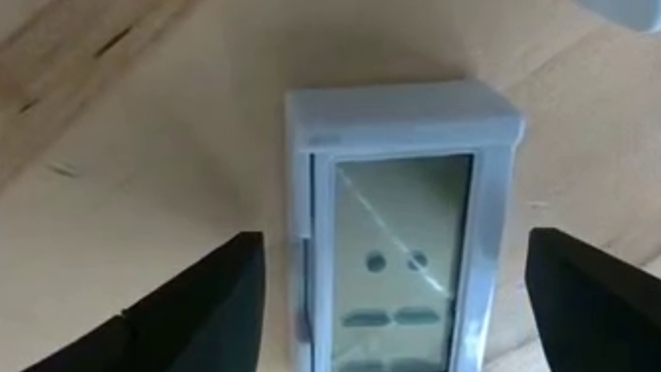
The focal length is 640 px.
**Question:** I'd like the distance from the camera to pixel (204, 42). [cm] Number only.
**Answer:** 9.8

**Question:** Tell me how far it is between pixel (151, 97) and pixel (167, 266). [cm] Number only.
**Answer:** 3.1

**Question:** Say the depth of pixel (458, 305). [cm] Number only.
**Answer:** 11.1

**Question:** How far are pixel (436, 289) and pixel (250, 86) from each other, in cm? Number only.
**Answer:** 4.5

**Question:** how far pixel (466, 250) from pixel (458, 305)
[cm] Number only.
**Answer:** 1.1

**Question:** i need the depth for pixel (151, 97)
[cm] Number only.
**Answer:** 10.1

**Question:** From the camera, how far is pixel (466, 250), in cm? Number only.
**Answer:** 10.5

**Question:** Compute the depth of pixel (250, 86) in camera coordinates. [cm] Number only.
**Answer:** 10.3

